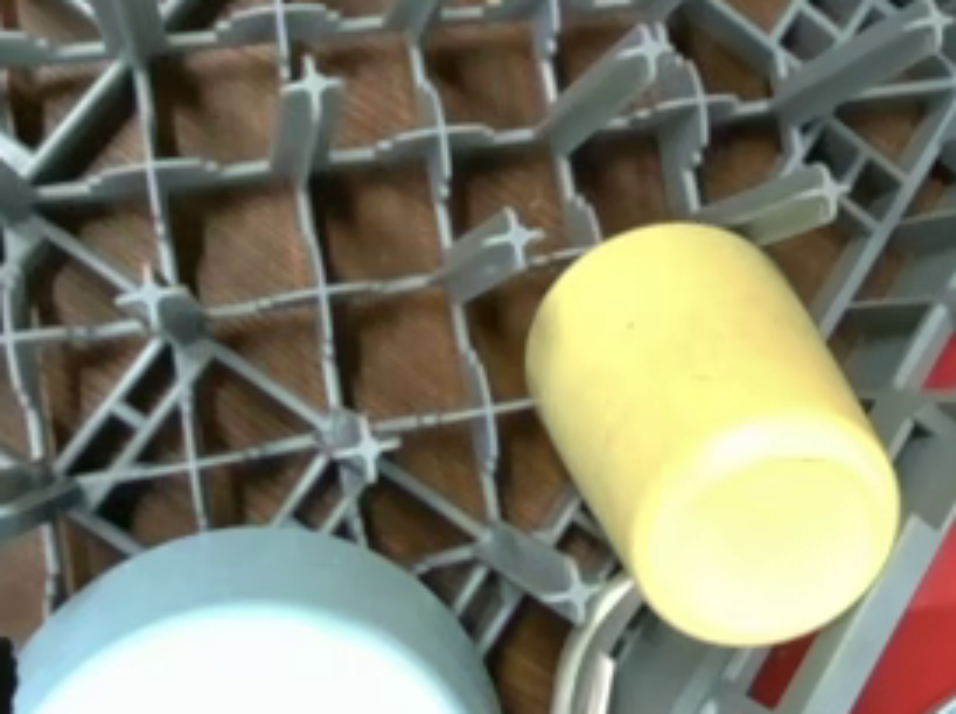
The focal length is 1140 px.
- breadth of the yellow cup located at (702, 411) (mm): 61
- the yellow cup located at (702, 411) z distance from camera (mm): 228
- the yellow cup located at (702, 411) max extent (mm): 100
